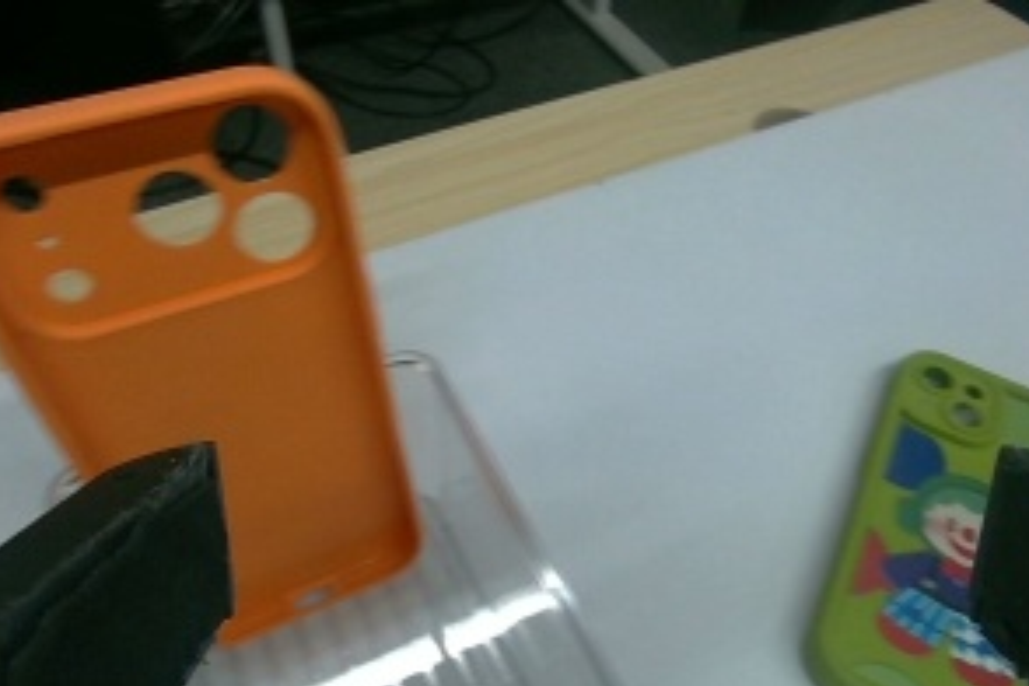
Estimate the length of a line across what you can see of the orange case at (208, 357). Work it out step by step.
Real size ≈ 7.5 cm
Edges: (31, 394), (377, 324)
Size in pixels = √((377 - 31)² + (394 - 324)²) = 353 px
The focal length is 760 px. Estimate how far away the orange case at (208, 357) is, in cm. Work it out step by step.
Depth = focal length · real size / size in pixels = 760 · 7.5 / 353 = 16.1 cm
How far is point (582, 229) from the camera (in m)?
0.354
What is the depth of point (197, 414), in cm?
18.4
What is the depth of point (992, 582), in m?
0.081
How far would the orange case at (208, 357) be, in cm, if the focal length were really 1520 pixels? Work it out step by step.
Depth = focal length · real size / size in pixels = 1520 · 7.5 / 353 = 32.3 cm
